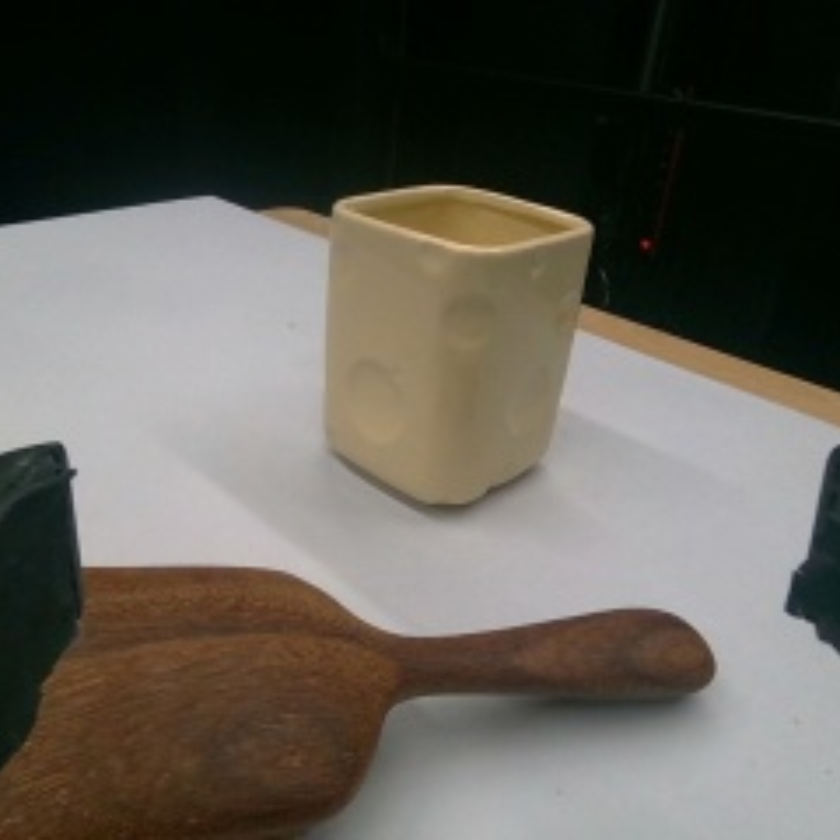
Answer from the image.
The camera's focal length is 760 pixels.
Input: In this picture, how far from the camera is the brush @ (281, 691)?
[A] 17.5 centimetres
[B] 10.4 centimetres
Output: A
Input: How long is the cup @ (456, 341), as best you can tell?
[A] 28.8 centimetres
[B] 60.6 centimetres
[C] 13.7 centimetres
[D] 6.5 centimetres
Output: C
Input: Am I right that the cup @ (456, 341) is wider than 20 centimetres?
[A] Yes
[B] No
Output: B
